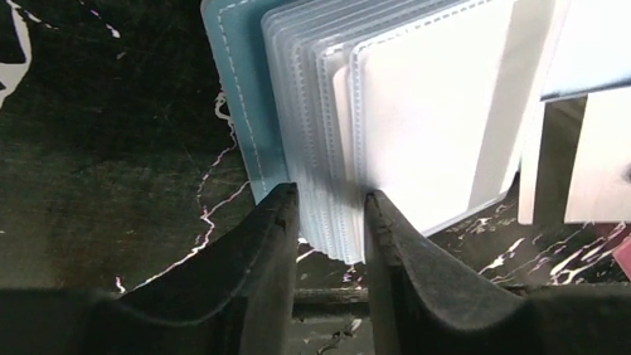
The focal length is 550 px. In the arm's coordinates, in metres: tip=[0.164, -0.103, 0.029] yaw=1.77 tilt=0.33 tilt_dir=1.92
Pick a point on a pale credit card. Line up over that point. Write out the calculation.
Pale credit card: at (619, 159)
Going straight down, the gripper lands at: (327, 198)
Offset right in the picture: about 0.107 m
Offset up in the picture: about -0.023 m (measured in the arm's xy plane; from this camera angle, the point appears above the landing spot)
Picture right, in the arm's axes = (cos(yaw), sin(yaw)) = (cos(1.77), sin(1.77)) = (-0.198, 0.980)
Picture up, in the arm's axes = (-sin(yaw), cos(yaw)) = (-0.980, -0.198)
Move = offset right * picture right + offset up * picture up = 0.107 * (-0.198, 0.980) + (-0.023) * (-0.980, -0.198) = (0.001, 0.109) m
Goal = tip + move = (0.164, -0.103) + (0.001, 0.109) = (0.165, 0.006) m
Length of the move = sqrt(0.001^2 + 0.109^2) = 0.109 m
Lined up before the move (within 0.02 m)? 0.109 >= 0.02, so no
